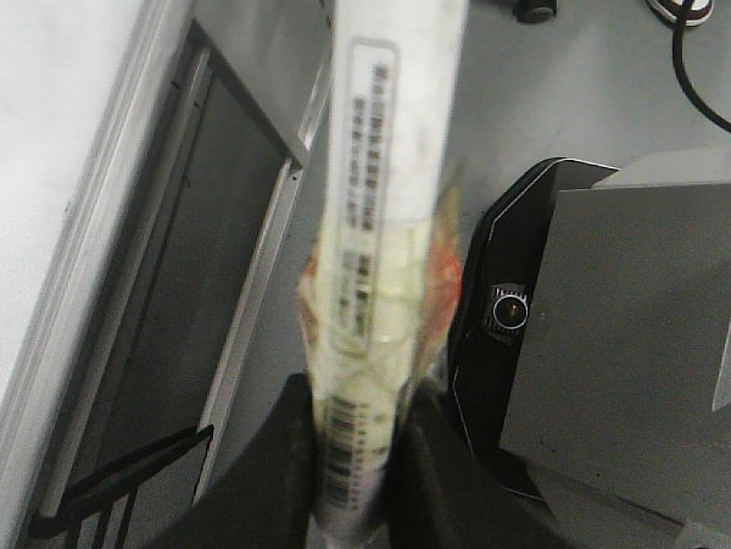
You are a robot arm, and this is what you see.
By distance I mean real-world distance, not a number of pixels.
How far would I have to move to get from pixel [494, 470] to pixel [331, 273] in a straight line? 89.2 centimeters
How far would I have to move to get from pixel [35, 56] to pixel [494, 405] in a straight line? 80.5 centimeters
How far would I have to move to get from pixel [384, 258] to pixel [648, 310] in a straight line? 57.8 centimeters
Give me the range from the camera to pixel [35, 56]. 21.0 centimeters
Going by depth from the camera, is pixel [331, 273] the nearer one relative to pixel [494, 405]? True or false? True
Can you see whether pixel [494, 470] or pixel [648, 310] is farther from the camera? Pixel [494, 470]
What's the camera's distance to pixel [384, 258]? 8.2 centimeters
